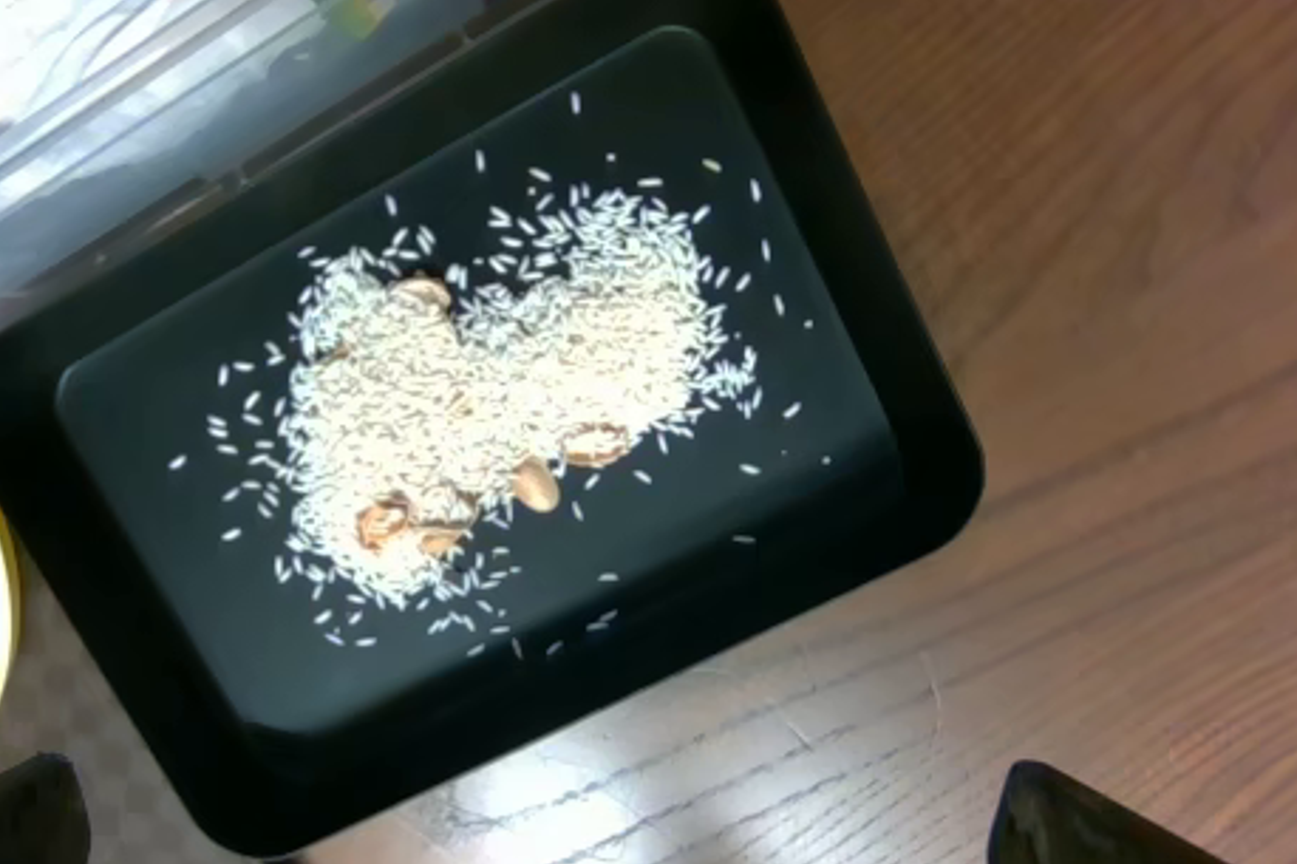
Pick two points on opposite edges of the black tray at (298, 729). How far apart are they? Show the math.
Real span ≈ 27.4 cm
Edge pixels: (62, 597), (868, 213)
Apparent span = √((868 − 62)² + (597 − 213)²) = 893 px
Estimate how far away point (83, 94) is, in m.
0.27
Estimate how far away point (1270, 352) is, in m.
0.29
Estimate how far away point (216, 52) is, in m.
0.27
